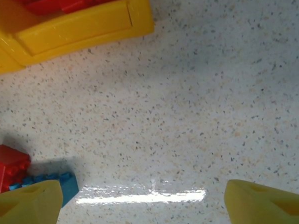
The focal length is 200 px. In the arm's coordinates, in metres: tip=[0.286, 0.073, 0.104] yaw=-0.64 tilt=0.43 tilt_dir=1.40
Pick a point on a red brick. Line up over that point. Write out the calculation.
Red brick: pixel (1, 167)
Spot straight below the gripper: (162, 145)
Offset right in the picture ≈ -0.154 m
Offset up in the picture ≈ -0.020 m
Picture right, in the arm's axes = (cos(yaw), sin(yaw)) = (cos(-0.64), sin(-0.64)) = (0.802, -0.597)
Picture up, in the arm's axes = (-sin(yaw), cos(yaw)) = (0.597, 0.802)
Move = offset right * picture right + offset up * picture up = -0.154 * (0.802, -0.597) + (-0.020) * (0.597, 0.802) = (-0.135, 0.076) m
Goal = tip + move = (0.286, 0.073) + (-0.135, 0.076) = (0.151, 0.149) m
Length of the move = sqrt((-0.135)^2 + 0.076^2) = 0.155 m
Lined up to begin with (within 0.02 m)? 0.155 >= 0.02, so no
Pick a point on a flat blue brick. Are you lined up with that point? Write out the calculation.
Flat blue brick: pixel (69, 187)
Spot straight below the gripper: (162, 145)
Offset right in the picture ≈ -0.094 m
Offset up in the picture ≈ -0.043 m
Picture right, in the arm's axes = (cos(yaw), sin(yaw)) = (cos(-0.64), sin(-0.64)) = (0.802, -0.597)
Picture up, in the arm's axes = (-sin(yaw), cos(yaw)) = (0.597, 0.802)
Move = offset right * picture right + offset up * picture up = -0.094 * (0.802, -0.597) + (-0.043) * (0.597, 0.802) = (-0.101, 0.022) m
Goal = tip + move = (0.286, 0.073) + (-0.101, 0.022) = (0.185, 0.095) m
Length of the move = sqrt((-0.101)^2 + 0.022^2) = 0.103 m
Lined up (within 0.02 m)? 0.103 >= 0.02, so no
